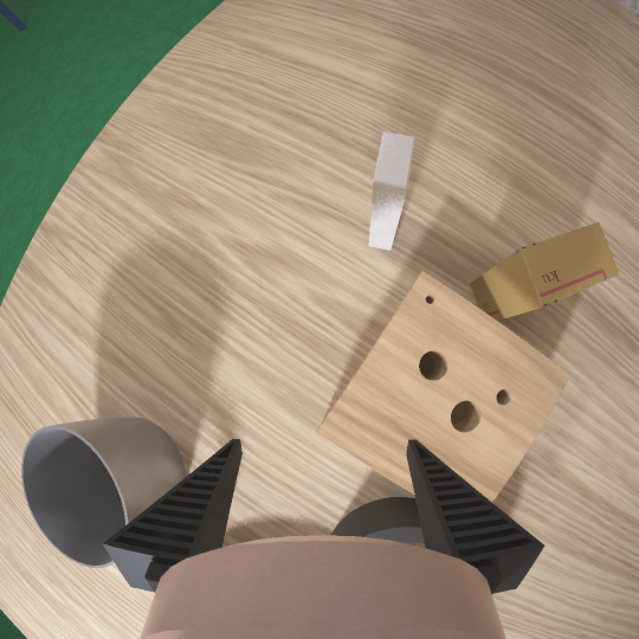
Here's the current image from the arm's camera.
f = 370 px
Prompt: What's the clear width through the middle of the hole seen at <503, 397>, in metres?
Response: 0.01 m.

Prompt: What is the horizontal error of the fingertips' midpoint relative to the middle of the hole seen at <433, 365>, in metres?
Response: 0.06 m.

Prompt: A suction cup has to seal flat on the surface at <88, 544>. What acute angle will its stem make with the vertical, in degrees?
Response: 89 degrees.

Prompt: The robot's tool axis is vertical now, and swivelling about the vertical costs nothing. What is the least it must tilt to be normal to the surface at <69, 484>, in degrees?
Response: 87 degrees.

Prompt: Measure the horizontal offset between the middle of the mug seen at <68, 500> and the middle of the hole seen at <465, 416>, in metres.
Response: 0.23 m.

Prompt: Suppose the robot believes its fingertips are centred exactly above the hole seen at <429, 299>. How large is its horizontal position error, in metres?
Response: 0.08 m.

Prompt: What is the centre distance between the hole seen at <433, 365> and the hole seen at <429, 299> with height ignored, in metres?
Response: 0.04 m.

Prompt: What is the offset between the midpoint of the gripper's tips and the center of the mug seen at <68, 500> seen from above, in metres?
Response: 0.16 m.

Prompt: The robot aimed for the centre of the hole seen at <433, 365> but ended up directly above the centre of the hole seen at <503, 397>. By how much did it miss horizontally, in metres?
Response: 0.05 m.

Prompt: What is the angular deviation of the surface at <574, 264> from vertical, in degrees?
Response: 90 degrees.

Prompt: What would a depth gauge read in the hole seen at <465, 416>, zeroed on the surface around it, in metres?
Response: 0.03 m.

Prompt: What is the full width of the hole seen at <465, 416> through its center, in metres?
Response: 0.02 m.

